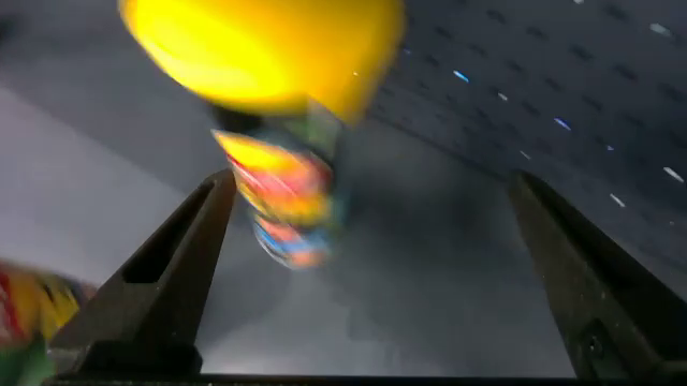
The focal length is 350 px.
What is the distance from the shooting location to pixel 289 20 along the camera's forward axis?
75 mm

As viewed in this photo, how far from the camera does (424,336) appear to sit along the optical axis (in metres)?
0.259

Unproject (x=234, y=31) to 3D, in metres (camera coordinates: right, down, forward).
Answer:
(-0.022, -0.035, 0.073)

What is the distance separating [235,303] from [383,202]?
5.62 inches

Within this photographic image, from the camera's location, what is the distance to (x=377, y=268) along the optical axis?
277 mm

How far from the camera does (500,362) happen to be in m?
0.256

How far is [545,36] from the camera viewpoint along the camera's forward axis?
21.4 centimetres

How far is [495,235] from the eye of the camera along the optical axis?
0.981 feet

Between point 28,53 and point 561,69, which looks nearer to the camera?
point 561,69

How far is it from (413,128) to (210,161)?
186 millimetres

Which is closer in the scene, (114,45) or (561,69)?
(561,69)

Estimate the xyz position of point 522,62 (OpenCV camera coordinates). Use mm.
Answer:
(122, -91, 235)

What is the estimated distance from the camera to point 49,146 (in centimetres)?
30.3

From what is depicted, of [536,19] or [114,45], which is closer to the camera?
[536,19]

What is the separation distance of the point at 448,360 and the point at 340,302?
87mm

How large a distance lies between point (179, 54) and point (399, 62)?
0.778 feet

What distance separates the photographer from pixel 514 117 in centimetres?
27.1

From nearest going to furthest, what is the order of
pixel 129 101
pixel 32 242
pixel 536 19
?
pixel 536 19
pixel 32 242
pixel 129 101

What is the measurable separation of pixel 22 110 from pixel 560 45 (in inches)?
17.10

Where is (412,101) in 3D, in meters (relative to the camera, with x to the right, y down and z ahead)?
(0.062, -0.084, 0.307)

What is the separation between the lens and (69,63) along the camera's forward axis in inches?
13.51

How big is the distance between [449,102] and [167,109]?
0.831 feet

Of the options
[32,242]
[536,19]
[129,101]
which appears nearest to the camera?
[536,19]
